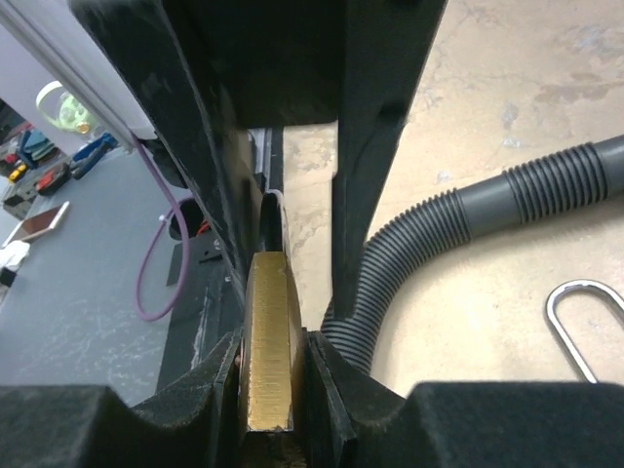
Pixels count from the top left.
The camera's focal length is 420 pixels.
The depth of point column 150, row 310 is 50.0 centimeters.
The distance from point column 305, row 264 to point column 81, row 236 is 45.7 centimeters.
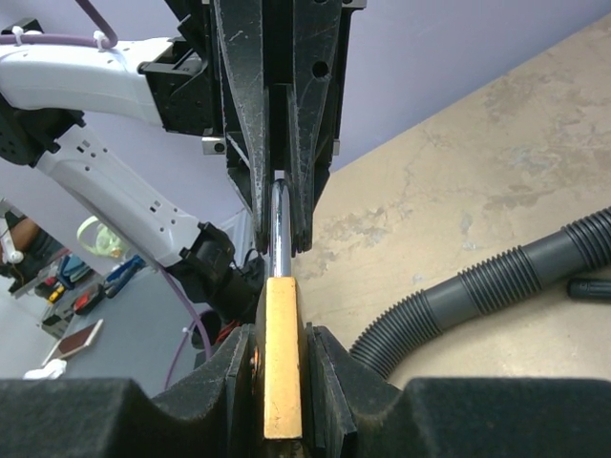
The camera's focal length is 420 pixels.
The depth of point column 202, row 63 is 30.2 centimeters.
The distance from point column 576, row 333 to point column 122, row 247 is 92.7 centimeters.
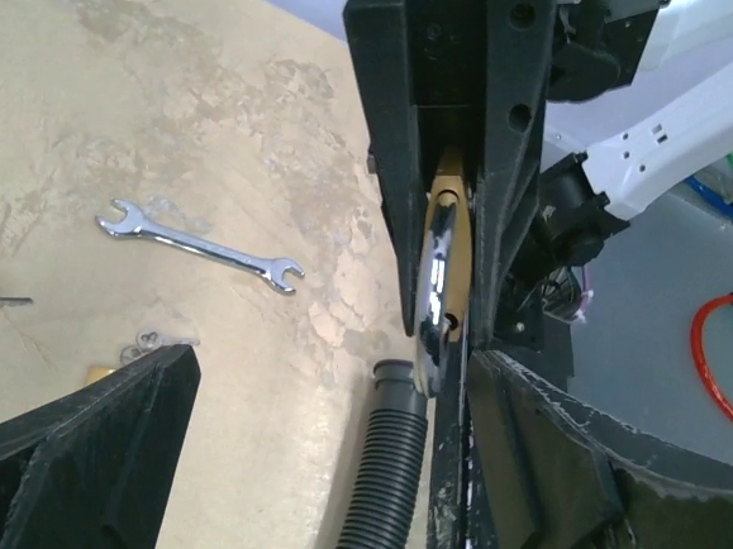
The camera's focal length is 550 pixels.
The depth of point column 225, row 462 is 38.8 centimeters.
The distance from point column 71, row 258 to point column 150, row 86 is 20.4 centimeters.
